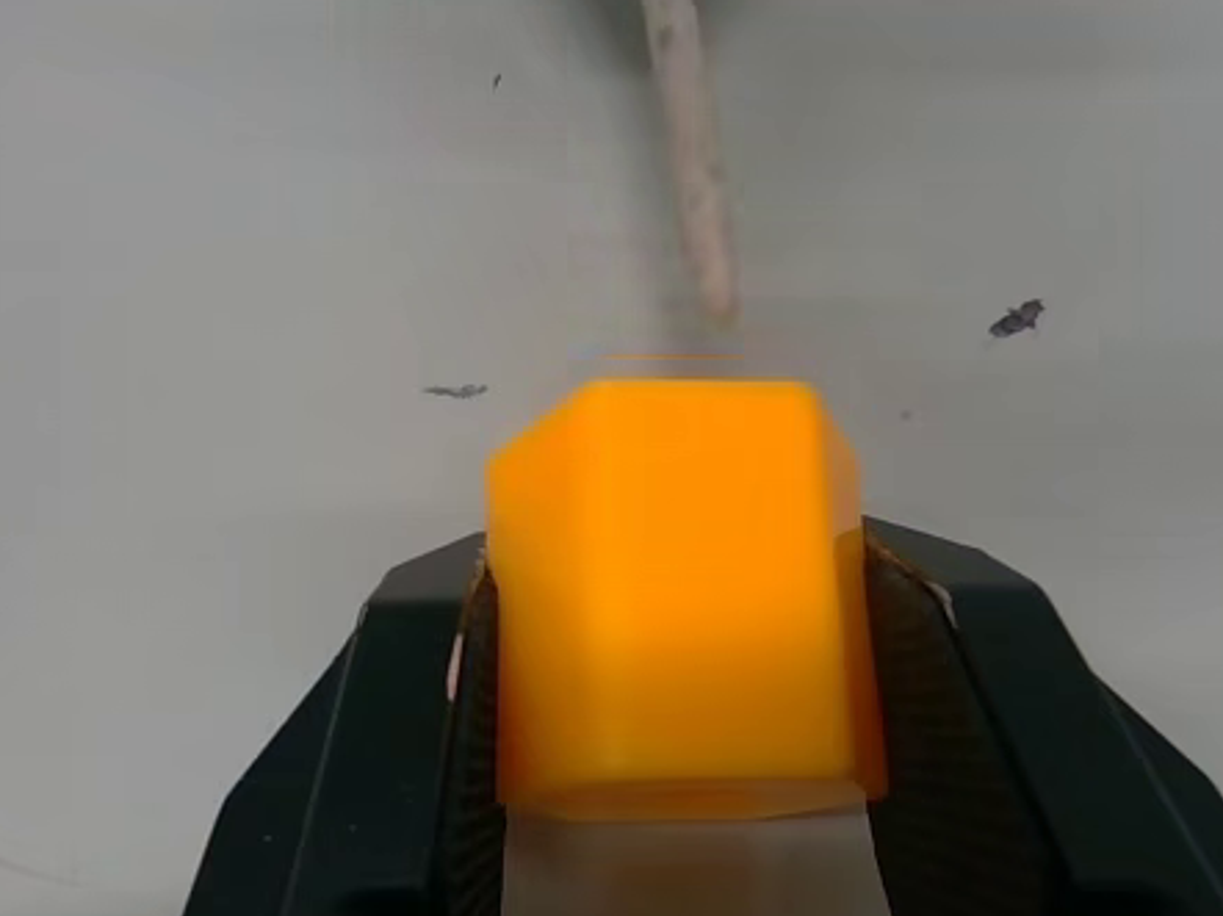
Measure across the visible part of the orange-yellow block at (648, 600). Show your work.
Real size ≈ 2.7 cm
Opposite edges: (498, 608), (863, 590)
Apparent size = √((863 − 498)² + (608 − 590)²) = 365 px
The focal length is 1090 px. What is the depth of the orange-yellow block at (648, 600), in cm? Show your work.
Distance = focal length × real size ÷ apparent size = 1090 × 2.7 ÷ 365 = 8.1 cm
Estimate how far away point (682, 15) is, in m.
0.103
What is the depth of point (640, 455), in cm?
7.9
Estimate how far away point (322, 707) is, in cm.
6.9
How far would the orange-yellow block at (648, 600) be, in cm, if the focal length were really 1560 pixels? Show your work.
Distance = focal length × real size ÷ apparent size = 1560 × 2.7 ÷ 365 = 11.5 cm
